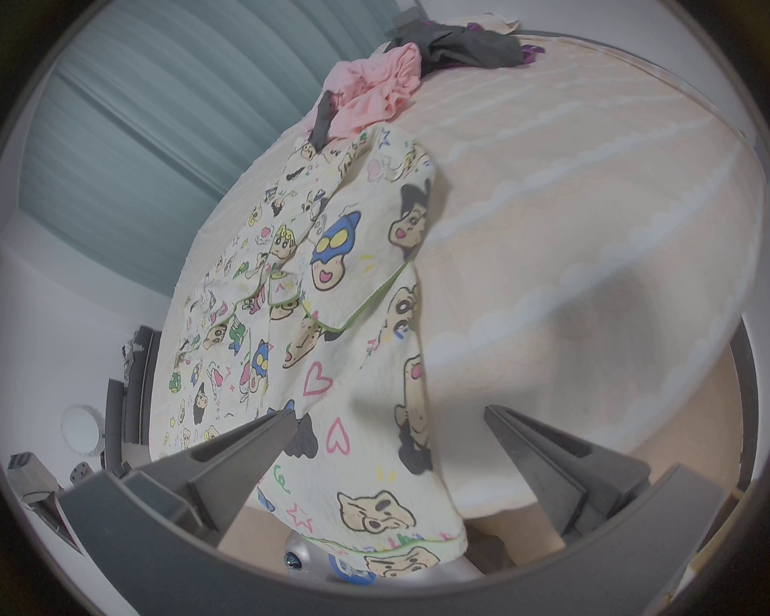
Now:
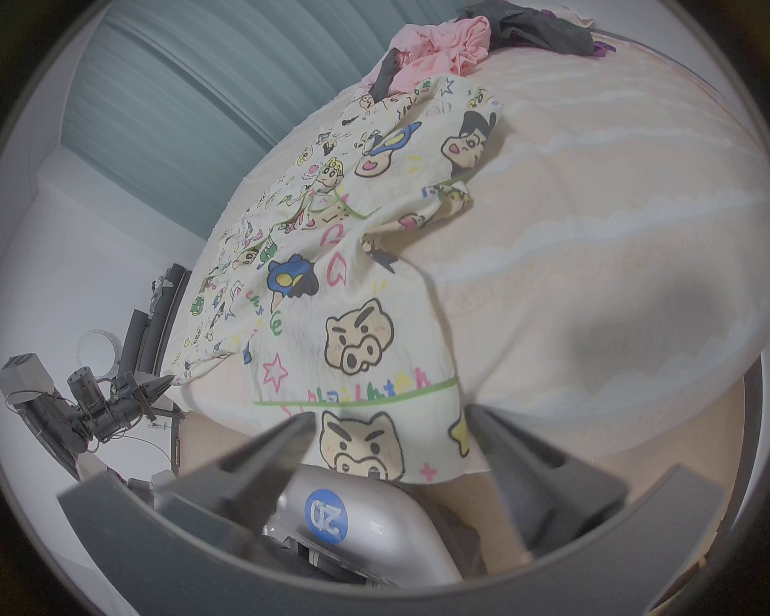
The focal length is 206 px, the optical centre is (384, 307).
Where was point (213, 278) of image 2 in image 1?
[185, 354]
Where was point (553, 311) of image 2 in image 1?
[507, 388]
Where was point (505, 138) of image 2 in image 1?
[446, 196]
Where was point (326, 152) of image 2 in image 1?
[275, 212]
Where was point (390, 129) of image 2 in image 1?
[334, 190]
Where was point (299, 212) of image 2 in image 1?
[259, 288]
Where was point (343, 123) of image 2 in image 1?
[288, 178]
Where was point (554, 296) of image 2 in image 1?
[508, 375]
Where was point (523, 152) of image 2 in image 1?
[467, 213]
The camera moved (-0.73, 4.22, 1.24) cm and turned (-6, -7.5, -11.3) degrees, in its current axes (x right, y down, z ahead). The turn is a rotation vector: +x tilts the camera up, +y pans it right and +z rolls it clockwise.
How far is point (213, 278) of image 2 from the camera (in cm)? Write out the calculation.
In image 1: (185, 354)
Lens distortion: too large to triangulate
Depth by eye ≈ 33.7 cm
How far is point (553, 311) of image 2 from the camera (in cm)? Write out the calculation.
In image 1: (507, 388)
Lens distortion: too large to triangulate
Depth by eye ≈ 7.3 cm
